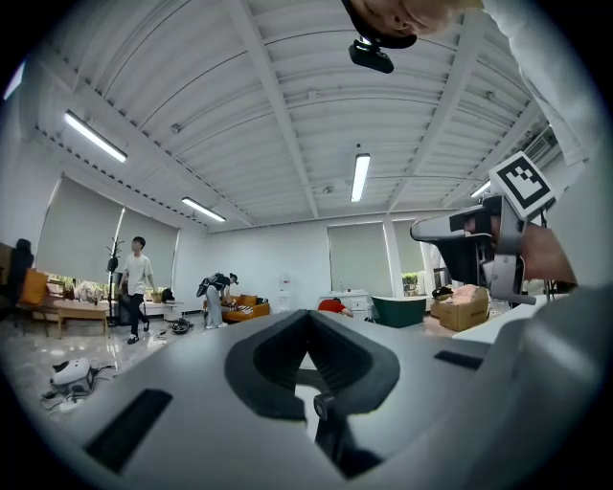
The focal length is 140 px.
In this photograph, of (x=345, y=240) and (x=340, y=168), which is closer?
(x=340, y=168)

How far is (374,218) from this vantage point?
11.631ft

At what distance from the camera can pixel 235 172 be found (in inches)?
83.75

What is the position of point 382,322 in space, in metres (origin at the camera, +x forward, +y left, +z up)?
(2.541, -1.568, -1.655)

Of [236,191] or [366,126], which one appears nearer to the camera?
[366,126]

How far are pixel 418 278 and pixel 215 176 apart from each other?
16.243ft

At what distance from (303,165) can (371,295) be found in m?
3.093

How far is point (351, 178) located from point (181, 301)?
17.000 feet

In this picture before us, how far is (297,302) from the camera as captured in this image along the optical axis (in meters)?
3.327

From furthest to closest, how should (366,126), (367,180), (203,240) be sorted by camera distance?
(203,240), (367,180), (366,126)

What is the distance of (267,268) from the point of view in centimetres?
367.9

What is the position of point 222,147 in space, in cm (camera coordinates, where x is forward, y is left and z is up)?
(160.4, 114.0, 129.9)

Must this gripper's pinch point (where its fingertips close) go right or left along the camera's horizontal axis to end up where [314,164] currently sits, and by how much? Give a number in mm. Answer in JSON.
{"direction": "right", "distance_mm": 122}

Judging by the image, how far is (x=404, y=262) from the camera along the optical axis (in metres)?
3.176

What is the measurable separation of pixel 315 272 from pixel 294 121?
2.998m

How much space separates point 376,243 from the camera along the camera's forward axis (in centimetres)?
341.6

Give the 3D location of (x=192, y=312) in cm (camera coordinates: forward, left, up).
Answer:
(335.5, 335.8, -206.3)

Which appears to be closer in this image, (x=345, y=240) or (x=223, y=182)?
(x=223, y=182)

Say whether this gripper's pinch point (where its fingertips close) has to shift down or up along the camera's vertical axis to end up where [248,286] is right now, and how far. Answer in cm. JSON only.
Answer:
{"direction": "down", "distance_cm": 113.3}

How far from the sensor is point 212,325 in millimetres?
2540

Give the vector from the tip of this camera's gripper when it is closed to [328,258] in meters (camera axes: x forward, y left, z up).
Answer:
(3.389, -0.527, -0.346)

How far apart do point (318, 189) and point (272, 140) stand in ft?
4.392

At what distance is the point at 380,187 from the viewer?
2.648m

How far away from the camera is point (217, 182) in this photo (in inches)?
90.10

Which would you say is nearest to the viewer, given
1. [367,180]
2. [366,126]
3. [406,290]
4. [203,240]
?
[366,126]

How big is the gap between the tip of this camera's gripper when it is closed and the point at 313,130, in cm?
199.2

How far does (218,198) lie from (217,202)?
0.082m
